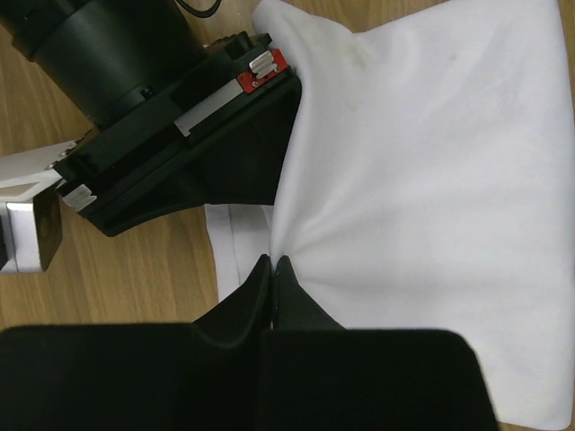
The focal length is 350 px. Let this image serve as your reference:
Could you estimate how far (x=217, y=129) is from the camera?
135mm

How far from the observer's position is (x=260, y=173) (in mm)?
164

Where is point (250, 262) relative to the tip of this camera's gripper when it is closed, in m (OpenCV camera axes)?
(-0.019, 0.010, 0.067)

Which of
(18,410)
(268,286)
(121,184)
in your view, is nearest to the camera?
(18,410)

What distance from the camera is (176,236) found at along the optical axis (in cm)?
21.7

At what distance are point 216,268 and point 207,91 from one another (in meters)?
0.119

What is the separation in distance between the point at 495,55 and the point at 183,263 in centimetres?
21.4

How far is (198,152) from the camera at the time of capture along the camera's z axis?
13.7 centimetres

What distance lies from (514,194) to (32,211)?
23.5 centimetres

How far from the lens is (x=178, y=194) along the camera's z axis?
146 millimetres

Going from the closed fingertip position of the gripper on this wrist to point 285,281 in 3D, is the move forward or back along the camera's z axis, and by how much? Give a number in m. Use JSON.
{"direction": "back", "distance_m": 0.039}

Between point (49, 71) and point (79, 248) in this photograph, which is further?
point (79, 248)

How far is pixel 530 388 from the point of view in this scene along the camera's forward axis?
211mm

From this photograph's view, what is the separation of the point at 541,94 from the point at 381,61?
3.44 inches

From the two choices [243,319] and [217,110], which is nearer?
[243,319]

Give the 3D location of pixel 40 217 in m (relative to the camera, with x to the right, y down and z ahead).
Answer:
(-0.102, -0.001, 0.142)

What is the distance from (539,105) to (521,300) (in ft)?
0.364

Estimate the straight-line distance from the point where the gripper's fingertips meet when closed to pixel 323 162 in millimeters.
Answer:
58

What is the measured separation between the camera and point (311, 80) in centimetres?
15.3

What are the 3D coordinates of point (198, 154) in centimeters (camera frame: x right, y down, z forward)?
(-3.6, -2.6, 13.8)

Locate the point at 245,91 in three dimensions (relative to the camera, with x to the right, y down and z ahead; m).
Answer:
(-0.017, -0.049, 0.133)

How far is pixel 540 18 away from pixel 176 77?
188mm

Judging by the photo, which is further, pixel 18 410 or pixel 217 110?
pixel 217 110

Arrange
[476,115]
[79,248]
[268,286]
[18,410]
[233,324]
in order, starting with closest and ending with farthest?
[18,410] < [233,324] < [268,286] < [476,115] < [79,248]

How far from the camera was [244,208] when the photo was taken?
0.215 meters

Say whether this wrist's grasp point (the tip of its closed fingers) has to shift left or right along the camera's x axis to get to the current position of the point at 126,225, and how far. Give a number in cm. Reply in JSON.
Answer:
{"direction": "left", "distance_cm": 6.1}

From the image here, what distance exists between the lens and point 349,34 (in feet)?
0.615
